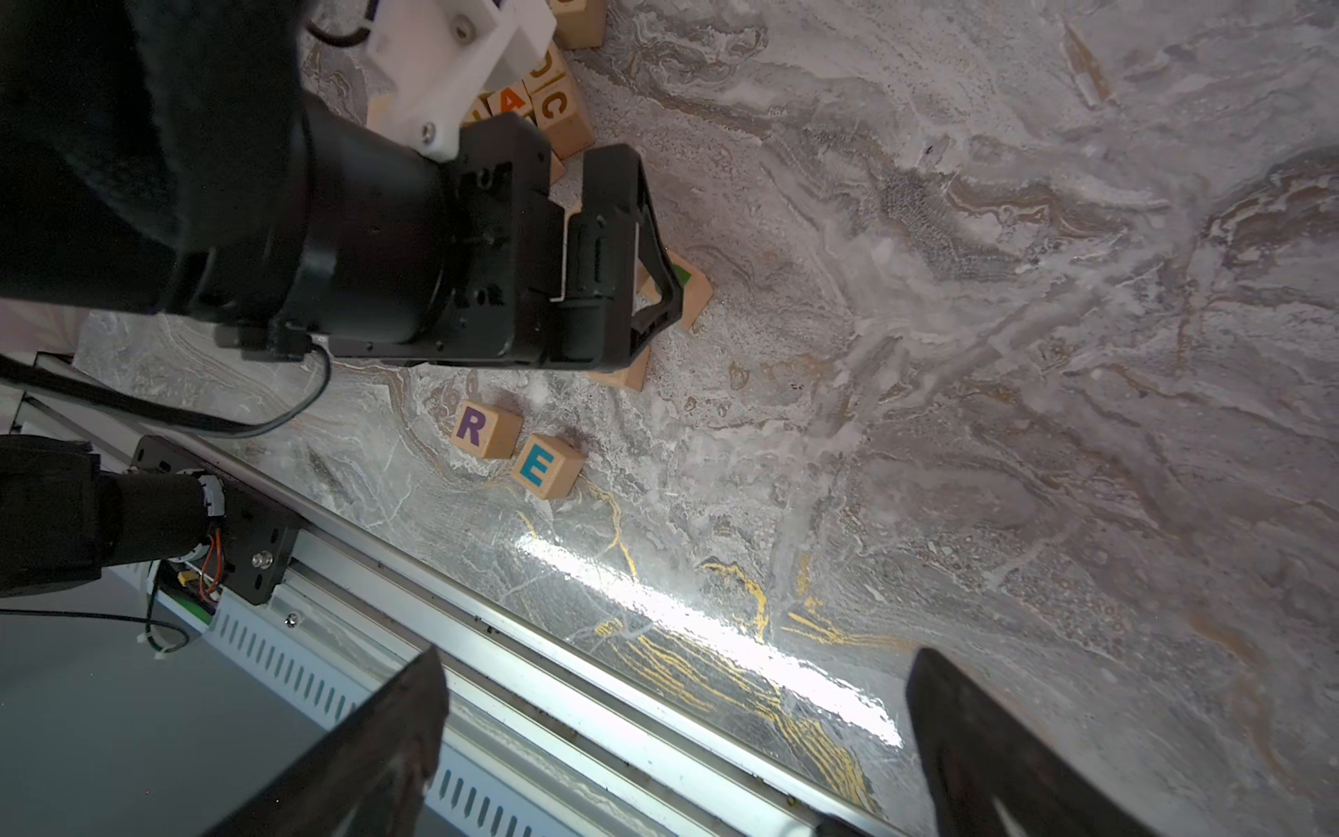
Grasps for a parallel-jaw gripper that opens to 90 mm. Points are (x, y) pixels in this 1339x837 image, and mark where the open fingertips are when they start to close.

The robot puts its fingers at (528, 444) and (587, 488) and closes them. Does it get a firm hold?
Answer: Yes

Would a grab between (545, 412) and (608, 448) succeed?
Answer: No

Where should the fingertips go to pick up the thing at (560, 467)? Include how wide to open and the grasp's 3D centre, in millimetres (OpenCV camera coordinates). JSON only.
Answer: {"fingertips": [[537, 508], [580, 424]], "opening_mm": 60, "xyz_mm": [-73, 35, 311]}

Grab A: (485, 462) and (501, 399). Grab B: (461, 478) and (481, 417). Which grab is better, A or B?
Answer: A

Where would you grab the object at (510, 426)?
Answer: [[492, 387], [497, 479]]

